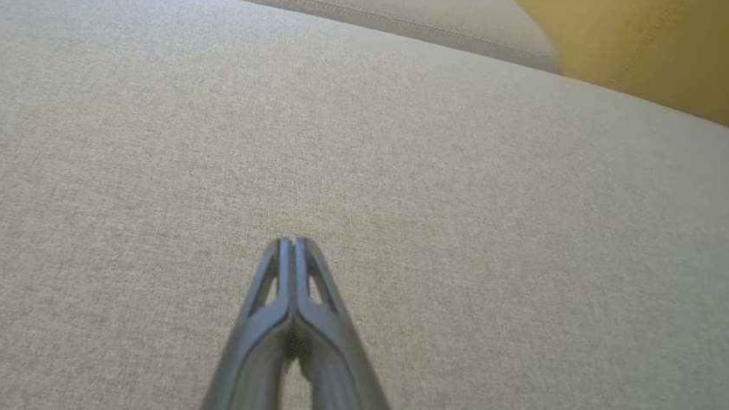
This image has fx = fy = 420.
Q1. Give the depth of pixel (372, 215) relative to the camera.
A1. About 23 centimeters

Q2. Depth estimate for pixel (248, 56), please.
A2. About 31 centimeters

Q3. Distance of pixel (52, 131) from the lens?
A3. About 20 centimeters

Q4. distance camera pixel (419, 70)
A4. About 39 centimeters

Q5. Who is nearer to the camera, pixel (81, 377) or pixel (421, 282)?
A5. Pixel (81, 377)

